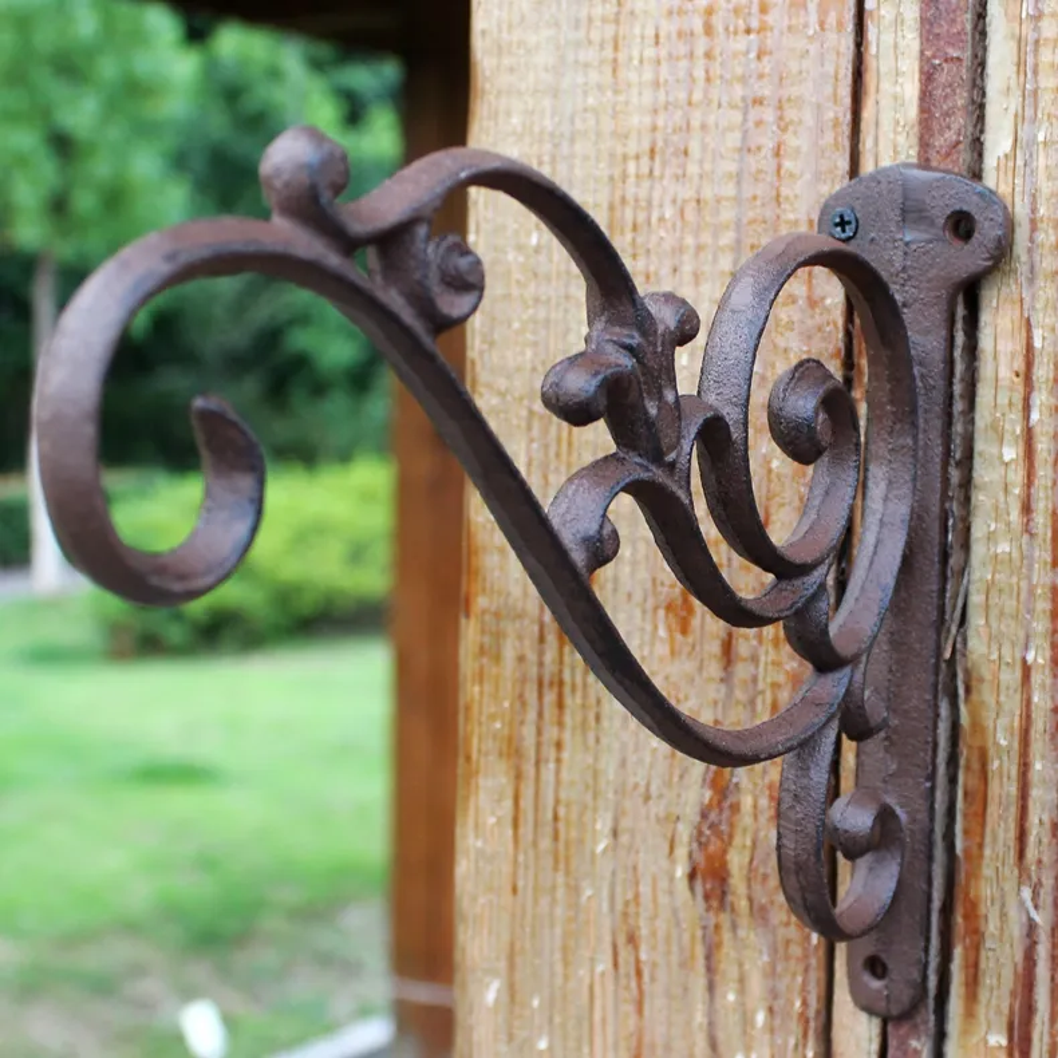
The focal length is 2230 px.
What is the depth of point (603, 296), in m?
0.45
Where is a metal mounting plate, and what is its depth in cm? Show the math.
Pixel: (907, 647)
Endpoints: (893, 1015), (927, 172)
Apparent span = sqrt((927 - 893)**2 + (1015 - 172)**2) = 844 px
Physical span ~ 19.8 cm
Distance = focal length * physical span / apparent span = 2230 * 19.8 / 844 = 52.3 cm
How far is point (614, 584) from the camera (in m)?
0.57
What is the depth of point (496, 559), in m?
0.58
